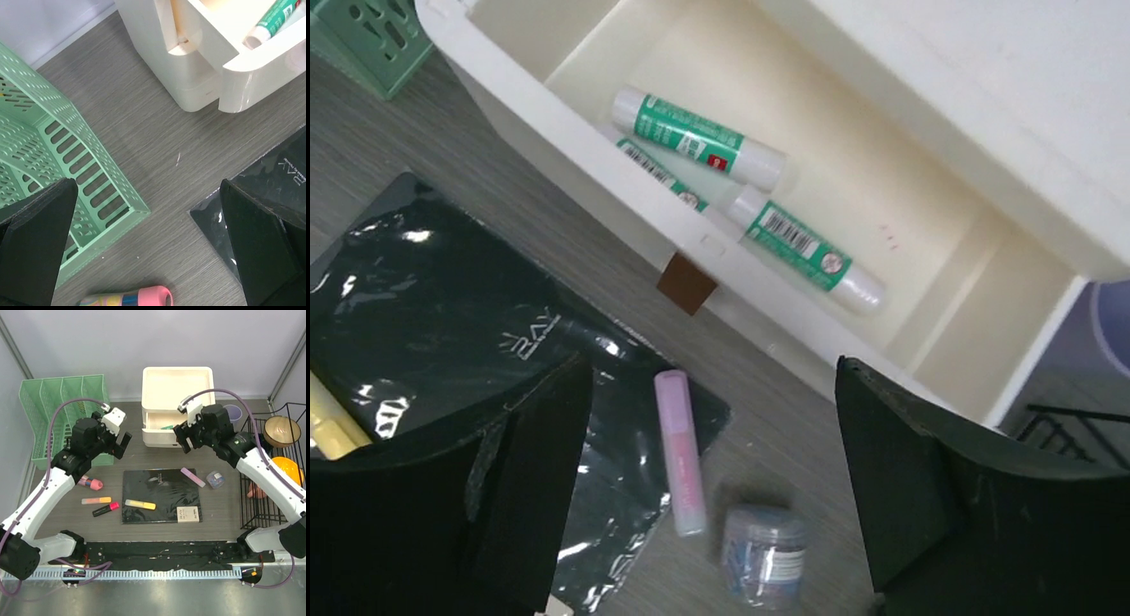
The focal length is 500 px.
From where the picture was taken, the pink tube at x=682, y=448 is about 36.2 centimeters away.
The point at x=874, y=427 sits 11.3 centimeters from the camera.
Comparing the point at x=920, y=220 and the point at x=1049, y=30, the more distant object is the point at x=920, y=220.
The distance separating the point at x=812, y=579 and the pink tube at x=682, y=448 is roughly 14.9 centimeters.
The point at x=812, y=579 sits 38.5 centimeters from the camera.
